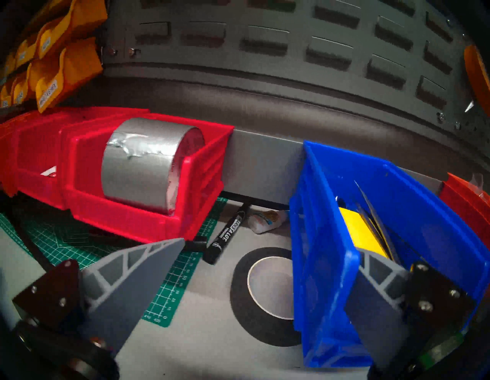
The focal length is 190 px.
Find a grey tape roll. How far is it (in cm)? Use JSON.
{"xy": [145, 152], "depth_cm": 11.3}
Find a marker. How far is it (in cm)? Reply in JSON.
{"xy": [213, 251], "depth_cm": 23.6}
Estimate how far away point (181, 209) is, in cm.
11.5
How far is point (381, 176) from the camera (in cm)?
20.2
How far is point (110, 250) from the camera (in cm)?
21.7
